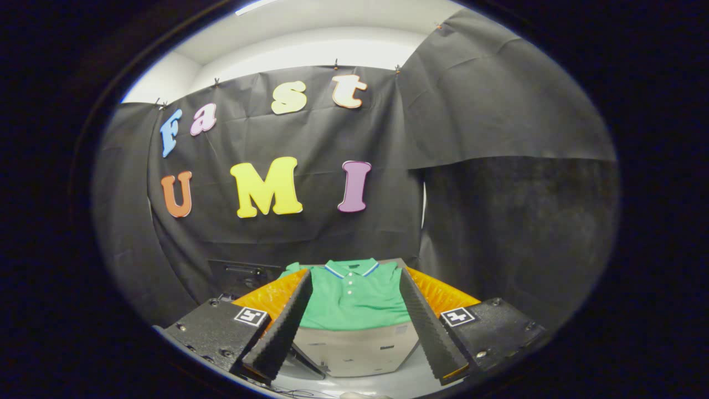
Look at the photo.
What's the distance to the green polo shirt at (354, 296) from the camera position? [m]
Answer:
0.353 m.
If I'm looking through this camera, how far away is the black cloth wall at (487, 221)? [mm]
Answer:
487 mm.
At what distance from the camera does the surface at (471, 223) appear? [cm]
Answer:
56.9 cm.
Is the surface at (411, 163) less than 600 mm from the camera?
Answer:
No.
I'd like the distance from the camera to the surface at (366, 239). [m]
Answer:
0.909 m.
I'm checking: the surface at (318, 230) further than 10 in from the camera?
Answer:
Yes.
